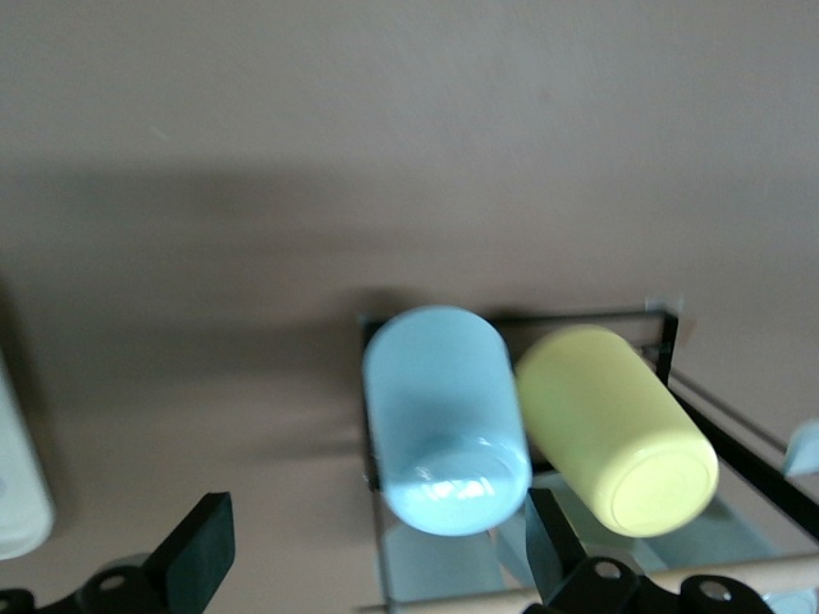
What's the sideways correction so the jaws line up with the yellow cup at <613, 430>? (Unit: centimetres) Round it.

10 cm right

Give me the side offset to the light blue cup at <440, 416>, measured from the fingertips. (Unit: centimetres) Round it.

2 cm right

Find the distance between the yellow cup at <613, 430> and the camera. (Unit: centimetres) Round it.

21 cm

